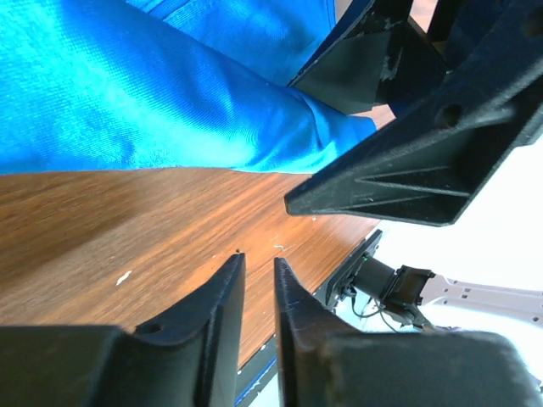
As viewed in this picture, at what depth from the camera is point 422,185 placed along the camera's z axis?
0.470ft

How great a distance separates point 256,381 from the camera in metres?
0.422

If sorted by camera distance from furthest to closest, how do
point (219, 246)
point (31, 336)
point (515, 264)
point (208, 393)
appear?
1. point (515, 264)
2. point (219, 246)
3. point (208, 393)
4. point (31, 336)

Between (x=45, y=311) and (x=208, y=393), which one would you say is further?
(x=45, y=311)

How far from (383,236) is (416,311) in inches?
9.36

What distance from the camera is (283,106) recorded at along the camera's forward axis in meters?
0.163

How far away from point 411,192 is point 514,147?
49mm

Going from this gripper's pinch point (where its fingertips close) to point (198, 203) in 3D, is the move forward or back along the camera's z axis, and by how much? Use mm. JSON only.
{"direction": "forward", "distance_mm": 36}

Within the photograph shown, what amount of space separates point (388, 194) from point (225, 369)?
11.1 cm

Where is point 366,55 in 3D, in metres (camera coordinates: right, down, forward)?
(0.047, -0.079, 0.172)

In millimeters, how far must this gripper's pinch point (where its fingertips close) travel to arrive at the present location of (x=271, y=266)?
164

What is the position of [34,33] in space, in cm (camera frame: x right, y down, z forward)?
(-6.3, -4.5, 8.4)

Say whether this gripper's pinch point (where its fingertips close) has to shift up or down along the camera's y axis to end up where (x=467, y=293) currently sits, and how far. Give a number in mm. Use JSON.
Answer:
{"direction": "down", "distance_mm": 93}

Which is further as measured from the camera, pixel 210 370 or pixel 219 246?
pixel 219 246

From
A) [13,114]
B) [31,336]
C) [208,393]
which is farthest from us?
[13,114]

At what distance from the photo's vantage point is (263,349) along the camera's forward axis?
399 millimetres

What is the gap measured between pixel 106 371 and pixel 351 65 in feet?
0.586

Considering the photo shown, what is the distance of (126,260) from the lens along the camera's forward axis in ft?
0.525

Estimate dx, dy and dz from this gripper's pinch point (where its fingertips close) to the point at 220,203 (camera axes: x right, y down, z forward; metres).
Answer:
(-0.026, -0.026, 0.053)

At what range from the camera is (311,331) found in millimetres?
69

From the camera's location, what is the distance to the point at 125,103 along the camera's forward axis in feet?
0.343

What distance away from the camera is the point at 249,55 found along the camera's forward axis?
16.4cm

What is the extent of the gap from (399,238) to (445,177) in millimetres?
750

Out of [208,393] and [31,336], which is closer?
[31,336]

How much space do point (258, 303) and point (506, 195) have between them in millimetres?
596

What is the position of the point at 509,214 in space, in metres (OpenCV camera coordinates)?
(0.474, 0.018, 0.667)

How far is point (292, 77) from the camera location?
0.197 m
